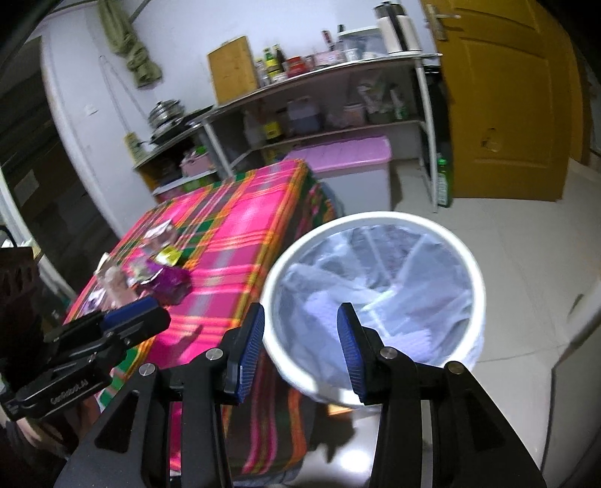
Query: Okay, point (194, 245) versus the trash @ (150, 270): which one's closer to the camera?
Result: Pretty sure it's the trash @ (150, 270).
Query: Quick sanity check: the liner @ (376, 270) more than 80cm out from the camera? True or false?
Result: false
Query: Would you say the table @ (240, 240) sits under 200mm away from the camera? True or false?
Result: false
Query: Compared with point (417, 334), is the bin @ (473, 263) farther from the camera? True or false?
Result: false
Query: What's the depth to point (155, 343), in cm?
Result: 21.8cm from the camera.
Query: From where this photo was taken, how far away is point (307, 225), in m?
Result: Somewhere near 0.434m.
